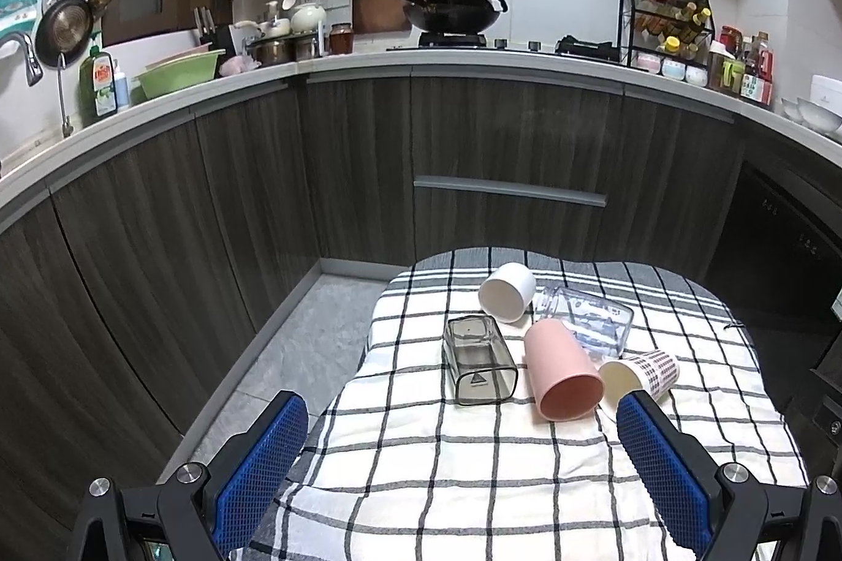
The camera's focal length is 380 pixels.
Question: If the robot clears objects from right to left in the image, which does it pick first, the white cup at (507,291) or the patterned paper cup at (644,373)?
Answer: the patterned paper cup

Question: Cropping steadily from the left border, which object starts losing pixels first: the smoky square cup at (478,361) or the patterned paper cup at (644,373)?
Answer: the smoky square cup

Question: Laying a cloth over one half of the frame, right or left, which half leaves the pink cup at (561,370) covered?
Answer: right

